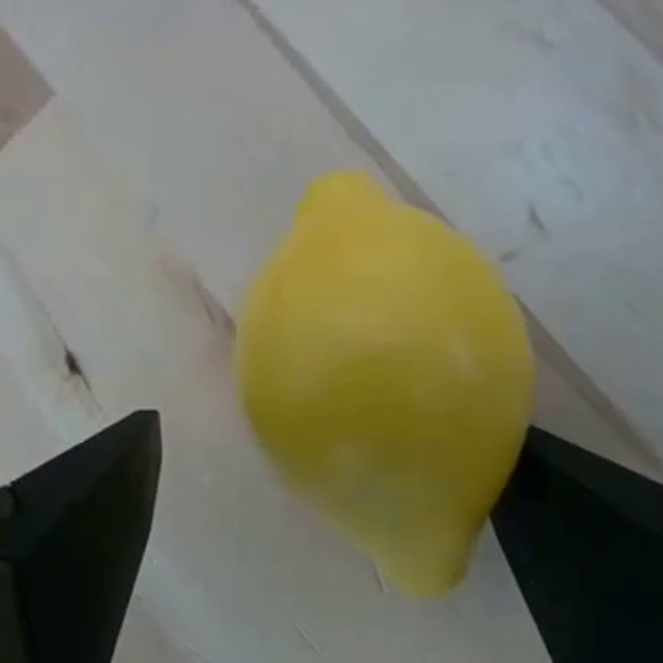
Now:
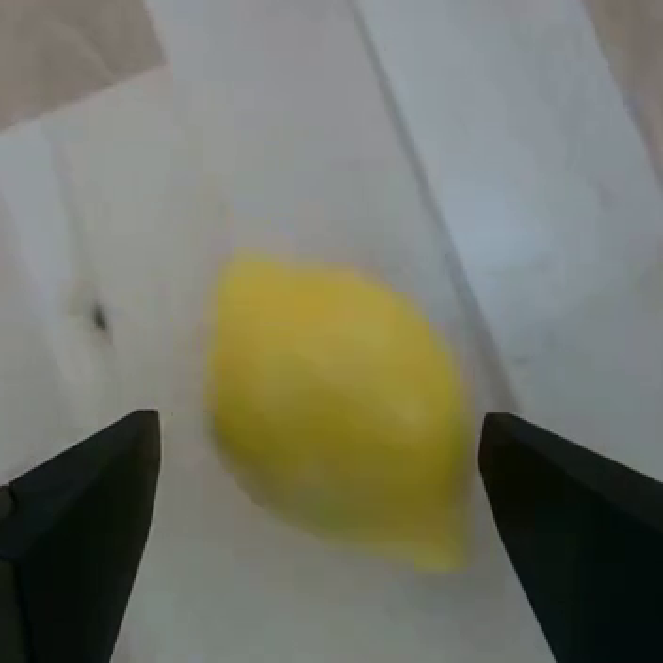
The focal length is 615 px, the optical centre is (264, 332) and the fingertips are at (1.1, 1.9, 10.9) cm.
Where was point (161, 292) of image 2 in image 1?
[121, 319]
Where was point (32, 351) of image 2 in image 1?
[23, 419]
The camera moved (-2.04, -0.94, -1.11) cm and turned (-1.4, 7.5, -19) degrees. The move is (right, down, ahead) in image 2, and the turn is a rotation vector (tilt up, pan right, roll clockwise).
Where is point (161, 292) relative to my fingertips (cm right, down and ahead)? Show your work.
In image 1: (121, 319)
Lens distortion: small
Corrected for the turn = (121, 319) rotated by (1.4, -7.5, 19) degrees = (49, 242)
Parallax in x = 49 - 161 = -112 px
Pixels from centre = 49 - 264 = -215 px
Depth = (focal length * move right - pixels from centre * move ahead) / parallax = (615 * (-2.04) - (-215) * (-1.11)) / (-112) = (-1254.6 - 238.65) / (-112) = -1493.25 / (-112) = 13.3 cm
Right of the camera = (x - centre x) * depth / focal length = (161 - 264) * 13.3 / 615 = -2.2 cm
Down from the camera = (y - centre y) * depth / focal length = (292 - 332) * 13.3 / 615 = -0.9 cm
From the fingertips = (right, down, depth) - fingertips = (-2.2, -0.9, 13.3) - (1.1, 1.9, 10.9) = (-3.3, -2.8, 2.4) cm
Would closing now pinch that exact spot? no
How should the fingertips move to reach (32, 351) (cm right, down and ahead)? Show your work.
In image 1: (23, 419)
Lens distortion: small
Corrected for the turn = (23, 419) rotated by (1.4, -7.5, 19) degrees = (-88, 307)
Parallax in x = -88 - 32 = -120 px
Pixels from centre = -88 - 264 = -352 px
Depth = (focal length * move right - pixels from centre * move ahead) / parallax = (615 * (-2.04) - (-352) * (-1.11)) / (-120) = (-1254.6 - 390.72) / (-120) = -1645.32 / (-120) = 13.7 cm
Right of the camera = (x - centre x) * depth / focal length = (32 - 264) * 13.7 / 615 = -5.2 cm
Down from the camera = (y - centre y) * depth / focal length = (351 - 332) * 13.7 / 615 = 0.4 cm
From the fingertips = (right, down, depth) - fingertips = (-5.2, 0.4, 13.7) - (1.1, 1.9, 10.9) = (-6.3, -1.5, 2.8) cm
Would closing now pinch that exact spot? no
